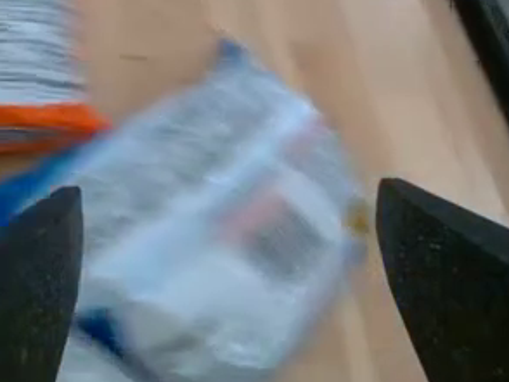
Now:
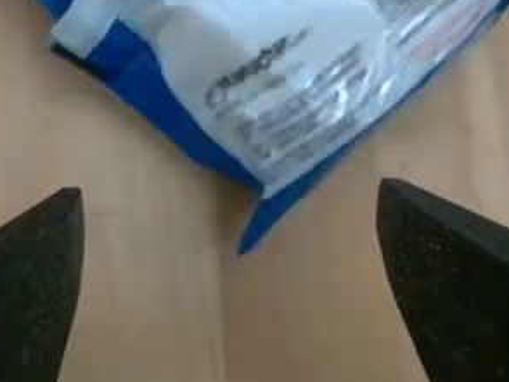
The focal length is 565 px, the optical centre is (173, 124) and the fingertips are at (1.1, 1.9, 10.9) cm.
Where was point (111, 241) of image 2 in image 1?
out of view
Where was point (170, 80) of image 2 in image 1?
[139, 350]
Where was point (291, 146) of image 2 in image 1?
out of view
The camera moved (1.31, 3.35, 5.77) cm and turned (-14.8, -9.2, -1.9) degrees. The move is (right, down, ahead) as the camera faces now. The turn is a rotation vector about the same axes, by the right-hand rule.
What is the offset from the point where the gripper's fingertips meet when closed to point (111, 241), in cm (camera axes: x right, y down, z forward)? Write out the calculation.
In image 1: out of view, so can't triangulate
Estimated depth ≈ 12.8 cm
Right of the camera = (x - centre x) * depth / focal length = (111 - 173) * 12.8 / 565 = -1.4 cm
Down from the camera = (y - centre y) * depth / focal length = (241 - 124) * 12.8 / 565 = 2.7 cm
From the fingertips = (right, down, depth) - fingertips = (-1.4, 2.7, 12.8) - (1.1, 1.9, 10.9) = (-2.5, 0.8, 1.9) cm
Would the fingertips close on that exact spot? maybe
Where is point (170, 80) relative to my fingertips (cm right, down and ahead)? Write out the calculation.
In image 1: (139, 350)
Lens distortion: small
Without the rotation = (139, 350) rotated by (14.8, 9.2, 1.9) degrees = (225, 194)
Shift in y = 194 - 80 = 114 px
Pixels from centre = 194 - 124 = 70 px
Depth = (focal length * move down - pixels from centre * move ahead) / shift = (565 * 3.35 - 70 * 5.77) / 114 = (1892.75 - 403.9) / 114 = 1488.85 / 114 = 13.1 cm
Right of the camera = (x - centre x) * depth / focal length = (170 - 173) * 13.1 / 565 = -0.1 cm
Down from the camera = (y - centre y) * depth / focal length = (80 - 124) * 13.1 / 565 = -1.0 cm
From the fingertips = (right, down, depth) - fingertips = (-0.1, -1.0, 13.1) - (1.1, 1.9, 10.9) = (-1.2, -2.9, 2.2) cm
Would the fingertips close on that exact spot? no
